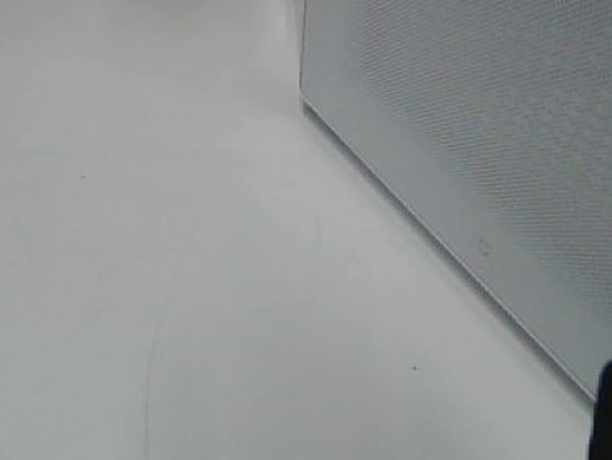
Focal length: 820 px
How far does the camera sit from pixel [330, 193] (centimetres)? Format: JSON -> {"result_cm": 50}
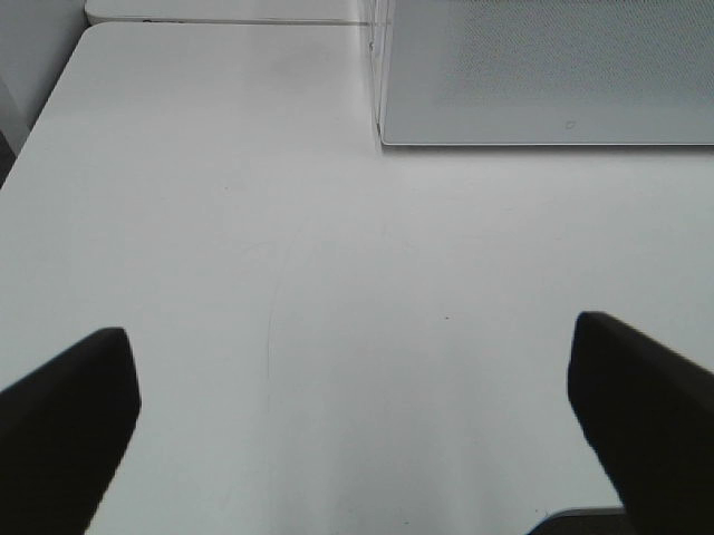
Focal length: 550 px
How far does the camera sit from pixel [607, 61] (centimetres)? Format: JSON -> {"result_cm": 48}
